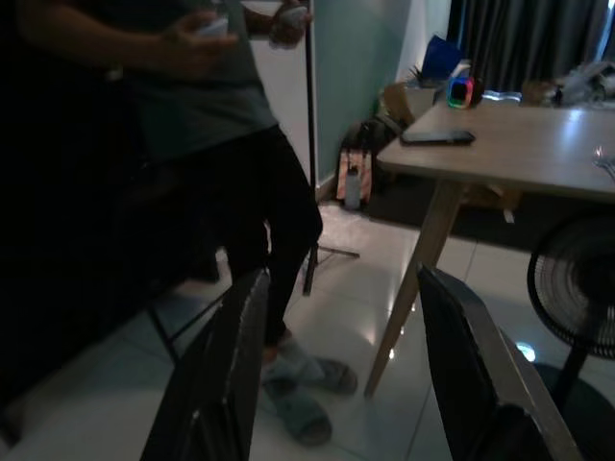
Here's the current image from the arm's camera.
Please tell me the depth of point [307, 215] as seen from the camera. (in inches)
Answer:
Approx. 40.7 inches.
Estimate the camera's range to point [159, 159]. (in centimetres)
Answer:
Approx. 89.1 centimetres.
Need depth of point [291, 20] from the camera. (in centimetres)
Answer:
Approx. 92.3 centimetres.
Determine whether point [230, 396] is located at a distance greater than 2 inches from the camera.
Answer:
Yes.
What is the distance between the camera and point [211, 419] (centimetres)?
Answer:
Approx. 6.9 centimetres.
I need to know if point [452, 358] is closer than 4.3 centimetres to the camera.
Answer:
No.
